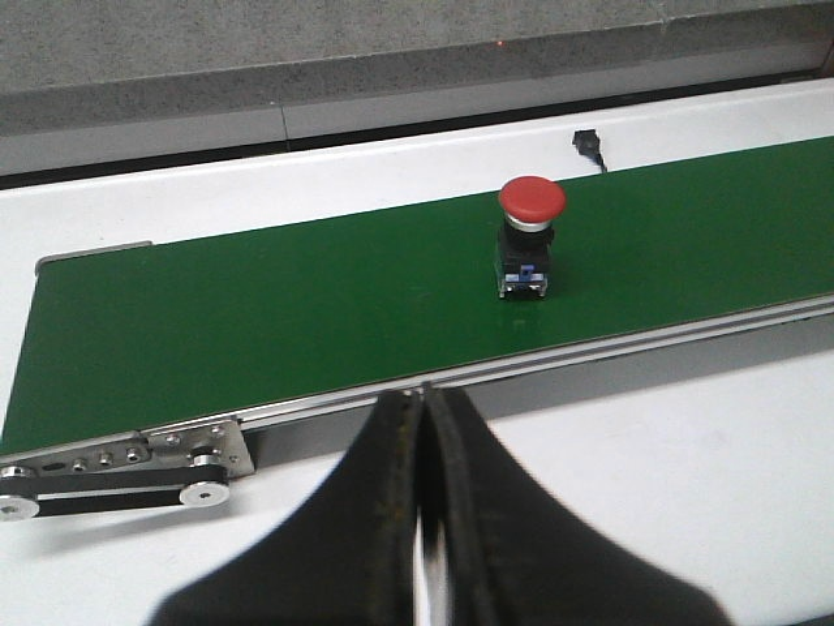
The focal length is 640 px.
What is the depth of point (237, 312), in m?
0.411
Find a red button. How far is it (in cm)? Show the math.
Location: (531, 198)
Edge pixels: (499, 199), (566, 199)
Span in the image = 566 - 499 = 67 px
Real span ≈ 3.7 cm
Distance from the camera = focal length * real span / span in the image = 640 * 3.7 / 67 = 35.3 cm
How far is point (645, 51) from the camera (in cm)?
62.7
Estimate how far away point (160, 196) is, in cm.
59.3
